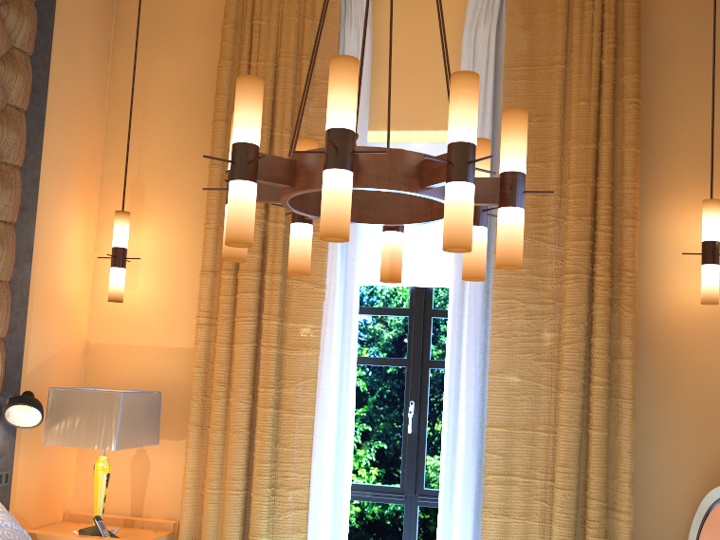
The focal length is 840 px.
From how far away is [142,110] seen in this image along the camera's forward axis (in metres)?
5.25

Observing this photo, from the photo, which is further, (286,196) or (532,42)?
(532,42)

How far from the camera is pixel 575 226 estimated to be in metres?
4.40

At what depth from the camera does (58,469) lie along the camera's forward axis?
4844 millimetres

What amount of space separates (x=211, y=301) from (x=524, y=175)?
250 cm

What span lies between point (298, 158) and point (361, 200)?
1.70ft

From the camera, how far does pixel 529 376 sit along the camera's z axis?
4414 mm

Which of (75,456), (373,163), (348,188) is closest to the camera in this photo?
(348,188)

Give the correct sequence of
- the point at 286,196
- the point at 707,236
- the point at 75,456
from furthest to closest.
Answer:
1. the point at 75,456
2. the point at 707,236
3. the point at 286,196

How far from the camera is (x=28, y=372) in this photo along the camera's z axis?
14.9ft

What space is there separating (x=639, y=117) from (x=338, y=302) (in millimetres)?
1893

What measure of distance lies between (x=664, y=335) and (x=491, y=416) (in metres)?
1.01

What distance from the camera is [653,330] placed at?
14.6 feet

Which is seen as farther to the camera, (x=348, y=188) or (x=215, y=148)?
(x=215, y=148)

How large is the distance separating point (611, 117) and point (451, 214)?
236 centimetres

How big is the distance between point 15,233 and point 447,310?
2.40 metres

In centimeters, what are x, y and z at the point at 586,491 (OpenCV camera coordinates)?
(116, 113, 425)

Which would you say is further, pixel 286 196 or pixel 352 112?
pixel 286 196

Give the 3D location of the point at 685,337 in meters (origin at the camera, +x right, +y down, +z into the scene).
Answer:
(1.72, 0.36, 4.42)

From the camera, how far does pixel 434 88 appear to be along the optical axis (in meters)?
4.89

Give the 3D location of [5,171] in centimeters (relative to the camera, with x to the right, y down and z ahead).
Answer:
(-175, -49, 420)

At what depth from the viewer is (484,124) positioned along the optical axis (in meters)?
4.67

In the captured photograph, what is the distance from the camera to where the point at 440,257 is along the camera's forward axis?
196 inches
